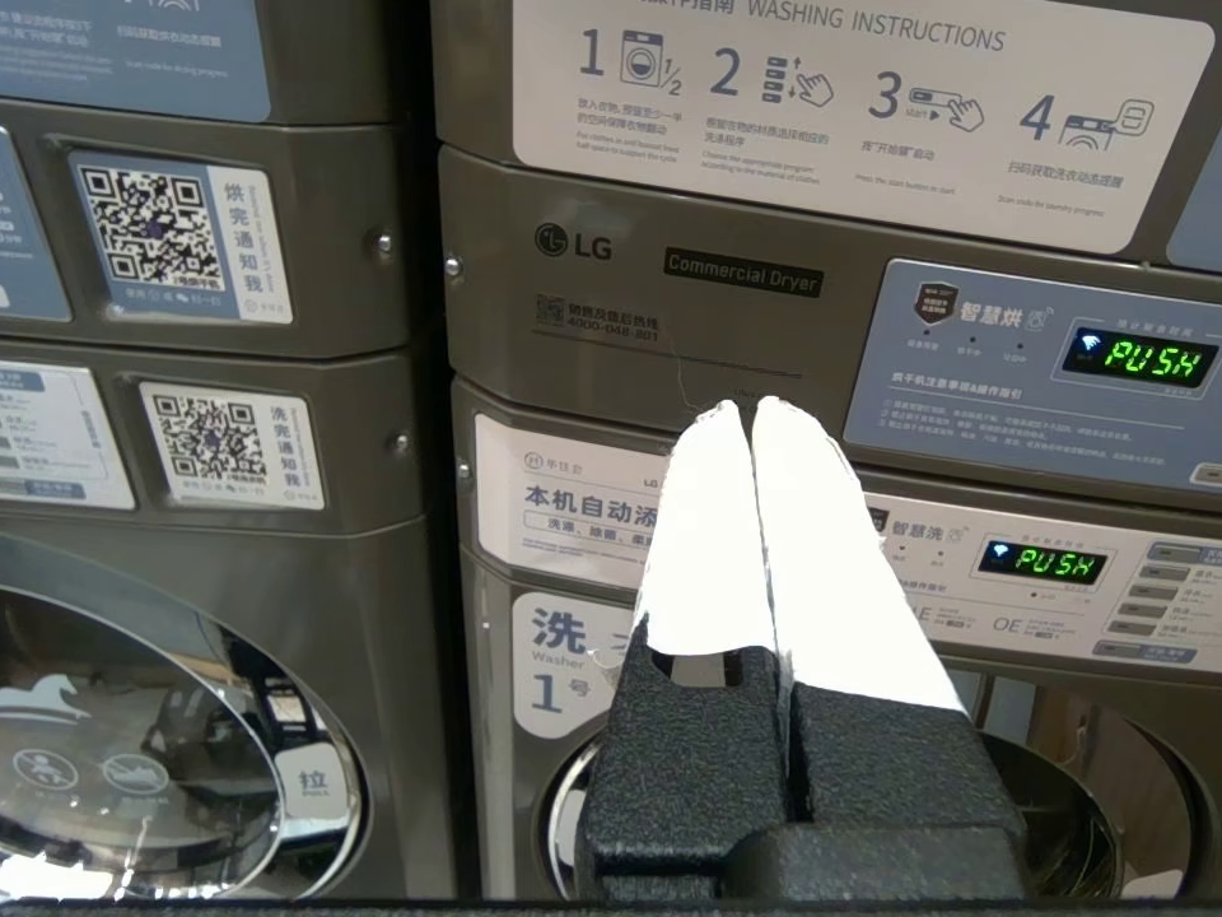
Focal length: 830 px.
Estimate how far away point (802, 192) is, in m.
0.375
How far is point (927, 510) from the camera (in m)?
0.463
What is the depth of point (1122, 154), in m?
0.349
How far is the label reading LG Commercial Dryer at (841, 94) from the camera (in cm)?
35.4
